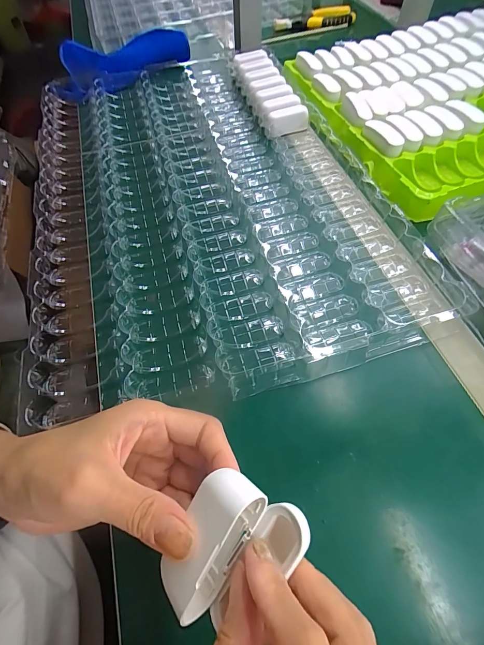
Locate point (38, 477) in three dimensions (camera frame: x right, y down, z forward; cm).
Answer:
(-9.7, 7.4, 15.3)

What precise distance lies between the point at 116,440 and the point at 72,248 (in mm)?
275

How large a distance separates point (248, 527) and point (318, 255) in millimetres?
272

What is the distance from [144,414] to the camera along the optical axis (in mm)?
184

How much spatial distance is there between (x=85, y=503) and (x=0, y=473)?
56 millimetres

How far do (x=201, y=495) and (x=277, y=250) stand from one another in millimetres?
265

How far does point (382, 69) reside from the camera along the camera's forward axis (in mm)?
496

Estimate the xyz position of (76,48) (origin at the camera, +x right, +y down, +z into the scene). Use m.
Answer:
(-0.310, -0.512, 0.590)

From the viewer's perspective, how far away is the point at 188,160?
17.37 inches

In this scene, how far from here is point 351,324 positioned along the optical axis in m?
0.303

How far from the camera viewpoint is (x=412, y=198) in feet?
1.202

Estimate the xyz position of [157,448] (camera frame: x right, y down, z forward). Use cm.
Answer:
(-4.9, 7.4, 18.8)

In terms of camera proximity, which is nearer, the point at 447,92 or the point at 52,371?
the point at 52,371

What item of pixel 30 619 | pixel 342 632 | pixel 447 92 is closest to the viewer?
pixel 342 632

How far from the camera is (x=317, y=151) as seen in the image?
439 millimetres

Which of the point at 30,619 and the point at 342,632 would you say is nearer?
the point at 342,632

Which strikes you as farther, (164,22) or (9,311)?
(9,311)

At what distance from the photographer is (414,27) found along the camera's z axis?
53.6cm

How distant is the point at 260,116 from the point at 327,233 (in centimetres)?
23.1

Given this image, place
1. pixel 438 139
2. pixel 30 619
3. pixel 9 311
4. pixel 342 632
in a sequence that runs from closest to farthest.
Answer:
pixel 342 632 < pixel 30 619 < pixel 438 139 < pixel 9 311

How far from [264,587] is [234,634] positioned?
22 millimetres

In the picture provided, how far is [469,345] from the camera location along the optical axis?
293 millimetres

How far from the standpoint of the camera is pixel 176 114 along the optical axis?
1.643 ft
